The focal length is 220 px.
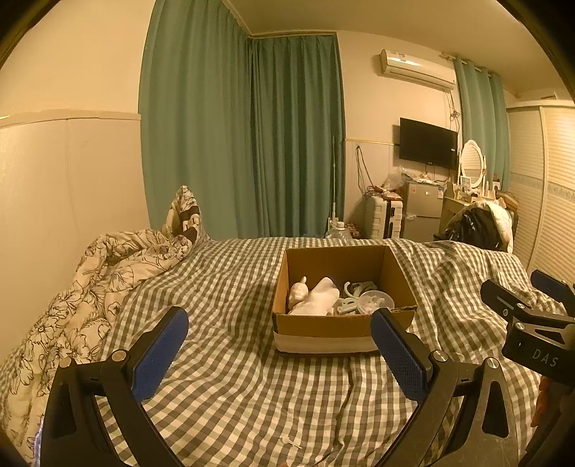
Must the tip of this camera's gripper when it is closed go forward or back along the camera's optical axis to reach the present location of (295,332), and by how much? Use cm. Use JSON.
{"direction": "forward", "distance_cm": 17.3}

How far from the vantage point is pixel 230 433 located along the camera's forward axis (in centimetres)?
17.2

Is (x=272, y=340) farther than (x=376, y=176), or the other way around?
(x=376, y=176)

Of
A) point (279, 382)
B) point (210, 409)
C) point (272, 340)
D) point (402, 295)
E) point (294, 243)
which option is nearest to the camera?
point (210, 409)

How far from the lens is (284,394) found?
273mm

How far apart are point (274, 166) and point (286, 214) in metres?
0.539

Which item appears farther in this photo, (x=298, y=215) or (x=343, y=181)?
(x=298, y=215)

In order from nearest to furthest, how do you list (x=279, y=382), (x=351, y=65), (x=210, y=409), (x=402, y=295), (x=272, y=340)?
(x=210, y=409)
(x=279, y=382)
(x=402, y=295)
(x=272, y=340)
(x=351, y=65)

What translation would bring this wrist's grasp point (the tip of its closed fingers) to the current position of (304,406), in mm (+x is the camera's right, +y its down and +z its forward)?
(36, 192, 121)

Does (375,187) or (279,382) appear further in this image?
(375,187)

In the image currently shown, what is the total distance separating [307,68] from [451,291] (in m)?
2.408

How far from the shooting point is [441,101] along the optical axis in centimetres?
153.8

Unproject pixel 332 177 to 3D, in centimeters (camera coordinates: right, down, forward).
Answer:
(56.1, -71.6, 221.7)

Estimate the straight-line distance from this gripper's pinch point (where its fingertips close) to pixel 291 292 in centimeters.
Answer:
29.9

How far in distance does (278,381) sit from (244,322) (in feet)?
0.457

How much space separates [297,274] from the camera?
18.72 inches

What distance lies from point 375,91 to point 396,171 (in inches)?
35.53

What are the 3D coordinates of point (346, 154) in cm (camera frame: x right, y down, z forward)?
(68.2, -93.0, 204.1)

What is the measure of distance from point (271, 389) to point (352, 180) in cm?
217.5

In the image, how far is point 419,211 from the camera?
1687 millimetres

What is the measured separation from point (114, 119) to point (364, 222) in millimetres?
2202

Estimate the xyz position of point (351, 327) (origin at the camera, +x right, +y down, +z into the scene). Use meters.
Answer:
(0.102, 0.114, 0.285)

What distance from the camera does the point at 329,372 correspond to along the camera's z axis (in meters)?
0.306

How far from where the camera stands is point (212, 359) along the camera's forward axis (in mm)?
295

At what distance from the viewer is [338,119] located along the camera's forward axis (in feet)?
6.345

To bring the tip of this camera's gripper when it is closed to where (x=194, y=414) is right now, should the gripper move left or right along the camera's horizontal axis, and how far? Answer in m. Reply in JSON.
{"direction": "left", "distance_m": 0.092}

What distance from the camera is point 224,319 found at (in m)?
0.421
